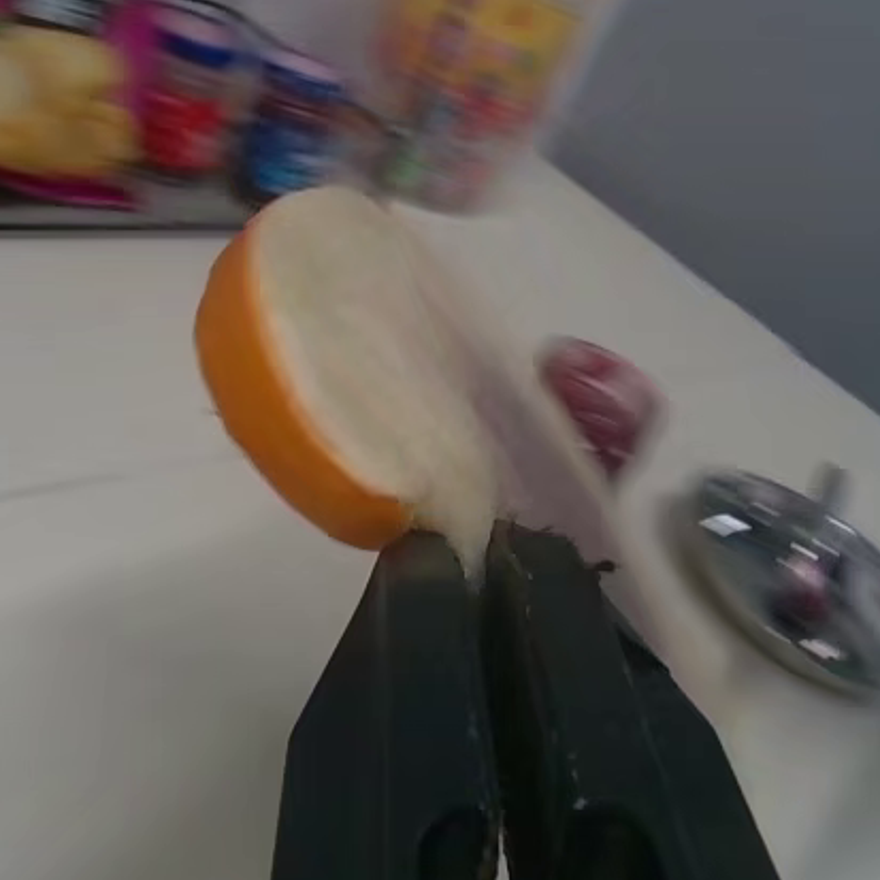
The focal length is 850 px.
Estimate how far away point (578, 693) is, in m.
0.07
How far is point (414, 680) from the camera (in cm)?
6.6
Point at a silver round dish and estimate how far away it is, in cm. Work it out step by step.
Pixel: (812, 599)
Edge pixels: (731, 469), (877, 697)
Span in the image = √((877 - 731)² + (697 - 469)²) = 271 px
Real span ≈ 13.4 cm
Distance = focal length · real span / span in the image = 850 · 13.4 / 271 = 42.0 cm
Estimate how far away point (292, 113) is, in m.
0.49
